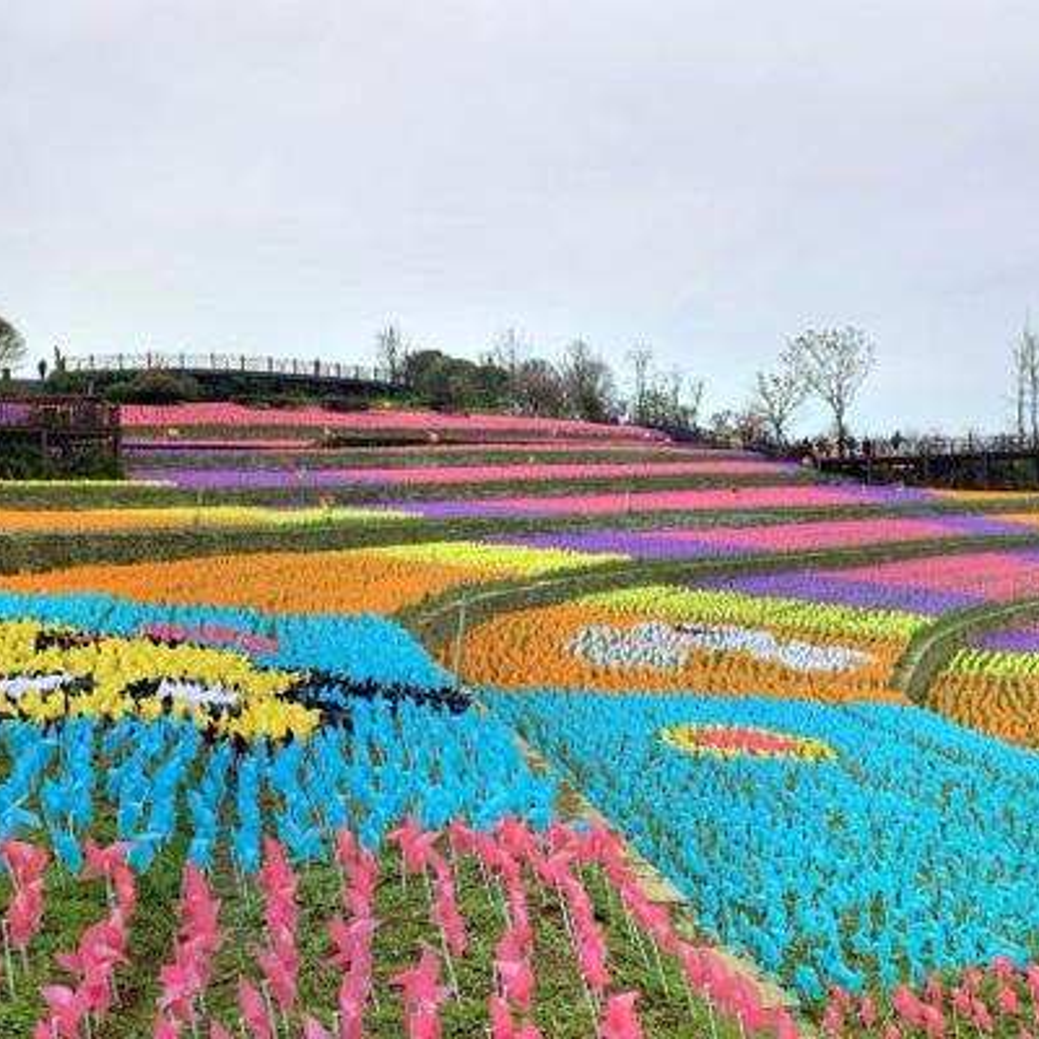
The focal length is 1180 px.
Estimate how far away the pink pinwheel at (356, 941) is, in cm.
355.7
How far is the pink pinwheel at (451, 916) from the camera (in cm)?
404.3
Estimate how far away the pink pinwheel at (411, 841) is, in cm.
454.9
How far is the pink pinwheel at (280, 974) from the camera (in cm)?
357.6
